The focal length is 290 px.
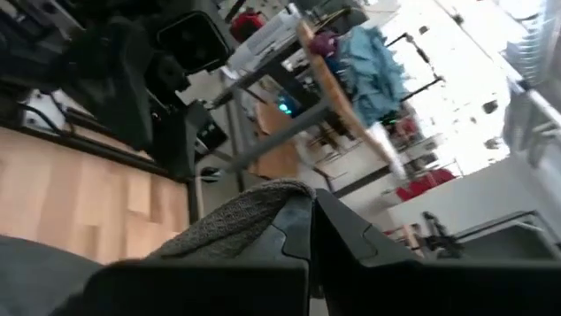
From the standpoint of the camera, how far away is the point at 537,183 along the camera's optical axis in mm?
4241

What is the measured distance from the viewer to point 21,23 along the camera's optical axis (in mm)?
167

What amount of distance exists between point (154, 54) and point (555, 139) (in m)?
5.713

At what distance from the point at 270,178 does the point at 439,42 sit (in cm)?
386.9

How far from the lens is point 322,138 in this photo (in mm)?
2647

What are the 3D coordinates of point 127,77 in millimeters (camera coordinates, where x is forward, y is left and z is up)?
(173, 93, 49)

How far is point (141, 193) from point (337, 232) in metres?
0.596

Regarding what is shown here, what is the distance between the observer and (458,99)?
439.2cm

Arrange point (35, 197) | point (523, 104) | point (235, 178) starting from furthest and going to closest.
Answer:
1. point (523, 104)
2. point (235, 178)
3. point (35, 197)

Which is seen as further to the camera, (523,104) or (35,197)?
(523,104)

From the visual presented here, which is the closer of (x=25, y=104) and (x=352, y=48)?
(x=25, y=104)

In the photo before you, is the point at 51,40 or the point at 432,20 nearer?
the point at 51,40

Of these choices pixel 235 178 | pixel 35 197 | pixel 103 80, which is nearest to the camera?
pixel 103 80

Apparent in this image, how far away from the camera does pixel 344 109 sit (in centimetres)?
149.1

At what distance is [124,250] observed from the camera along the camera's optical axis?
19.67 inches

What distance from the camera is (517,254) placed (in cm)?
306.3

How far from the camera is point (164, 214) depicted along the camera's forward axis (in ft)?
1.981

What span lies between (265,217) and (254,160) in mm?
1692

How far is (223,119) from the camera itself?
250.9cm

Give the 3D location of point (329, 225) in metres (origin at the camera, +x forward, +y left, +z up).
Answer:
(0.079, -0.013, -0.018)

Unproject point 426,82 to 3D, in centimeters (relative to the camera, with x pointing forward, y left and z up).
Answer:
(406.1, -208.7, 107.1)

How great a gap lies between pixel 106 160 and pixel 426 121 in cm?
498.3

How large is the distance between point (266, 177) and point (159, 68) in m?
1.650
